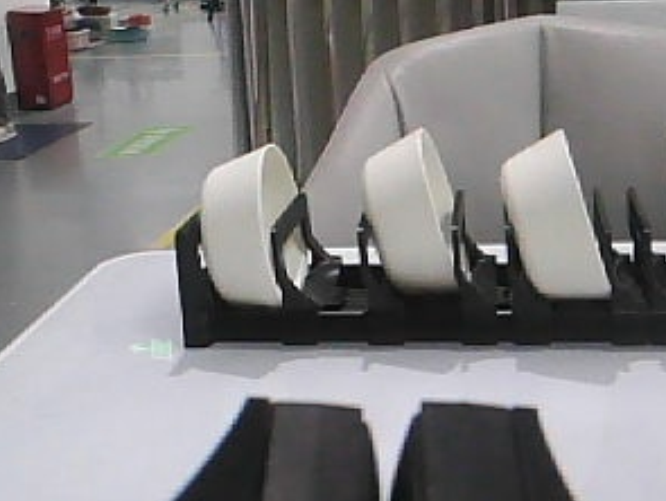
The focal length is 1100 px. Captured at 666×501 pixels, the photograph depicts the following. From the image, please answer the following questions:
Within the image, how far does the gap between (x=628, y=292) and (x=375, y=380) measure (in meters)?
0.183

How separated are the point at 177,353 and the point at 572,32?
0.535m

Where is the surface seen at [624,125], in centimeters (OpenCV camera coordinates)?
(27.2, -11.7, 101.9)

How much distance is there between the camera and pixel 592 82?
103.5 centimetres

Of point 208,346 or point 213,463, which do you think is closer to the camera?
point 213,463

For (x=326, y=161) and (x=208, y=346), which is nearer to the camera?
(x=208, y=346)

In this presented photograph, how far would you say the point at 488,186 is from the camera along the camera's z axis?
40.85 inches

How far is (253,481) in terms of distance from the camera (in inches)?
4.17

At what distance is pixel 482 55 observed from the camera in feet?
3.456

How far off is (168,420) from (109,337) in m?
0.147

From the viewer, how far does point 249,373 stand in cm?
69.5

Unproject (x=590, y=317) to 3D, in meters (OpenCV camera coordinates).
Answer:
(0.163, 0.042, 0.693)

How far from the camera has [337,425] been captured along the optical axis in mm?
118

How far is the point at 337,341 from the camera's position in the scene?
73.1cm

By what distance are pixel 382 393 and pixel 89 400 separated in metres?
0.176

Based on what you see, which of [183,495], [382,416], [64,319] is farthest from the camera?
[64,319]

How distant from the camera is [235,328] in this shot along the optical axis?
736 millimetres

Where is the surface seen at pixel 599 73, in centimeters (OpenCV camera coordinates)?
(25.2, -16.7, 103.3)

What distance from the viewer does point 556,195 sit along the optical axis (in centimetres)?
68.1

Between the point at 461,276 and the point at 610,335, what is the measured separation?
101 mm

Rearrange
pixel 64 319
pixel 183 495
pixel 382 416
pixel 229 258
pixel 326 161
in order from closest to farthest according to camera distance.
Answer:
pixel 183 495 < pixel 382 416 < pixel 229 258 < pixel 64 319 < pixel 326 161

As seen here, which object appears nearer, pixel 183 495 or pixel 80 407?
pixel 183 495
